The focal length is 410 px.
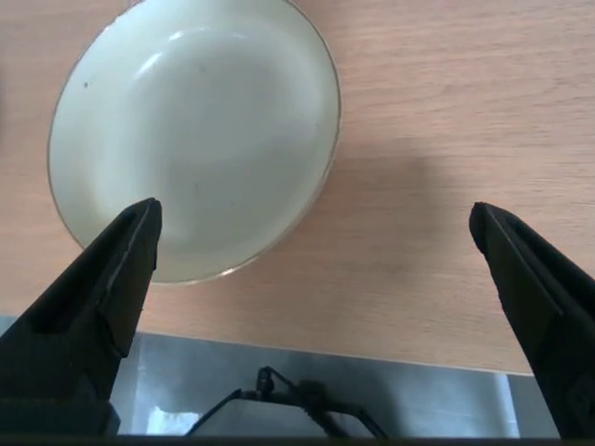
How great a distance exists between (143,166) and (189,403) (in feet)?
3.07

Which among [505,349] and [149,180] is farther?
[149,180]

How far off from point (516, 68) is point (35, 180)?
27.7 centimetres

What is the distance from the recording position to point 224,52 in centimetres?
23.3

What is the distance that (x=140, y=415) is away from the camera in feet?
3.37

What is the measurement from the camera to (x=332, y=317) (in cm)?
18.3

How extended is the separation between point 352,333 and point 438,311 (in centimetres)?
3.8

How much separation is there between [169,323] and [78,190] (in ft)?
0.29

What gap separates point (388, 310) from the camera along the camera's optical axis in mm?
178

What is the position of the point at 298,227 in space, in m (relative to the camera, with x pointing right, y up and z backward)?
(0.001, -0.002, -0.198)

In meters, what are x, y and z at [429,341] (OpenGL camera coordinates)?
(0.056, -0.050, -0.171)

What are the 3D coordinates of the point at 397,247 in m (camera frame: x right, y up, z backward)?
(0.046, -0.011, -0.185)

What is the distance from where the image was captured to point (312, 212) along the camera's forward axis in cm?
19.8

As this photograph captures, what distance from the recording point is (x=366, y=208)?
7.58 inches

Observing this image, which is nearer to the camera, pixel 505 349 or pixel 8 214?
pixel 505 349

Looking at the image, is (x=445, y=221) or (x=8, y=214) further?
(x=8, y=214)

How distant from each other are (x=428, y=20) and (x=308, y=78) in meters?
0.07

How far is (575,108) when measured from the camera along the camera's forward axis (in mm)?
181

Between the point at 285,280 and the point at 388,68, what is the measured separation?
0.12m

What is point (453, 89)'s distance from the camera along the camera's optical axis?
19.7 cm

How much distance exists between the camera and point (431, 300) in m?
0.17
